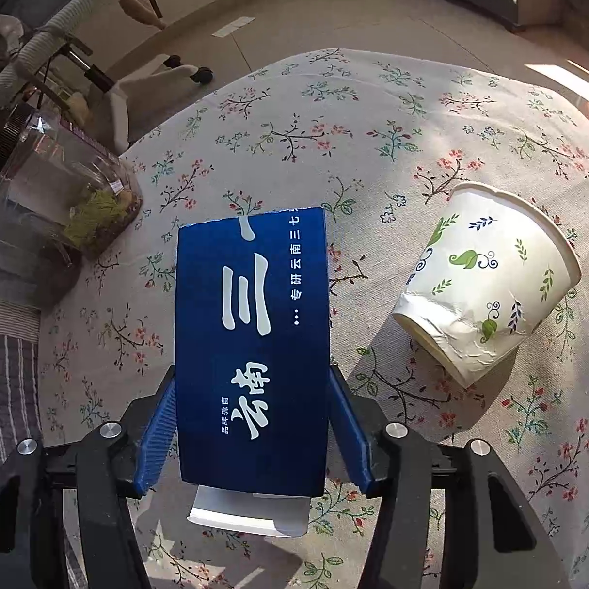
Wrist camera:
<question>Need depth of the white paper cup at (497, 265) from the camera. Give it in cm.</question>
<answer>9.1 centimeters or so.</answer>
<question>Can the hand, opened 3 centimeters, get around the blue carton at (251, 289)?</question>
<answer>no</answer>
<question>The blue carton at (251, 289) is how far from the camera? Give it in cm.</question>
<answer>Around 10.1 centimeters.</answer>
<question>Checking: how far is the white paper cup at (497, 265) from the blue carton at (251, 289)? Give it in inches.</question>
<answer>Around 3.9 inches, point to point.</answer>
